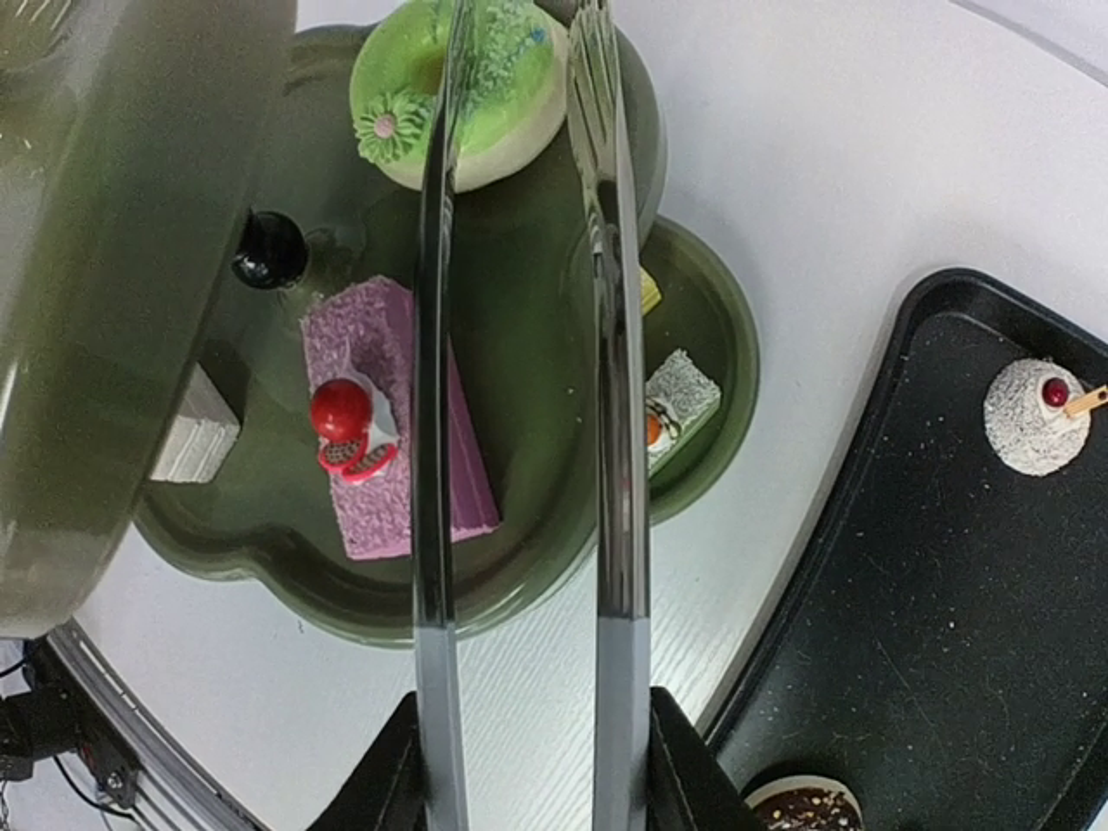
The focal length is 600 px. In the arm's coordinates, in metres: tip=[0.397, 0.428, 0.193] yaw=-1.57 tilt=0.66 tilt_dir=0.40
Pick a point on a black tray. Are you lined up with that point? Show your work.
Black tray: at (925, 670)
Spot straight below the gripper: (652, 575)
Offset right in the picture ≈ 0.139 m
Offset up in the picture ≈ -0.055 m
Picture right, in the arm's axes = (cos(yaw), sin(yaw)) = (cos(-1.57), sin(-1.57)) = (0.001, -1.000)
Picture up, in the arm's axes = (-sin(yaw), cos(yaw)) = (1.000, 0.001)
Move = offset right * picture right + offset up * picture up = 0.139 * (0.001, -1.000) + (-0.055) * (1.000, 0.001) = (-0.055, -0.139) m
Target = tip + move = (0.397, 0.428) + (-0.055, -0.139) = (0.342, 0.289) m
Distance to move = sqrt((-0.055)^2 + (-0.139)^2) = 0.149 m
Lined up (within 0.02 m)? 0.149 >= 0.02, so no
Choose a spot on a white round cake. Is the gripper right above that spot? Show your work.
White round cake: at (1036, 440)
Spot straight below the gripper: (652, 575)
Offset right in the picture ≈ 0.185 m
Offset up in the picture ≈ 0.053 m
Picture right, in the arm's axes = (cos(yaw), sin(yaw)) = (cos(-1.57), sin(-1.57)) = (0.001, -1.000)
Picture up, in the arm's axes = (-sin(yaw), cos(yaw)) = (1.000, 0.001)
Move = offset right * picture right + offset up * picture up = 0.185 * (0.001, -1.000) + 0.053 * (1.000, 0.001) = (0.053, -0.185) m
Target = tip + move = (0.397, 0.428) + (0.053, -0.185) = (0.450, 0.243) m
Distance to move = sqrt(0.053^2 + (-0.185)^2) = 0.192 m
Lined up (within 0.02 m)? 0.192 >= 0.02, so no
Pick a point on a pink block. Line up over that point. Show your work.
Pink block: at (367, 319)
Spot straight below the gripper: (652, 575)
Offset right in the picture ≈ -0.049 m
Offset up in the picture ≈ 0.081 m
Picture right, in the arm's axes = (cos(yaw), sin(yaw)) = (cos(-1.57), sin(-1.57)) = (0.001, -1.000)
Picture up, in the arm's axes = (-sin(yaw), cos(yaw)) = (1.000, 0.001)
Move = offset right * picture right + offset up * picture up = -0.049 * (0.001, -1.000) + 0.081 * (1.000, 0.001) = (0.081, 0.049) m
Target = tip + move = (0.397, 0.428) + (0.081, 0.049) = (0.478, 0.477) m
Distance to move = sqrt(0.081^2 + 0.049^2) = 0.095 m
Lined up already (within 0.02 m)? 0.095 >= 0.02, so no
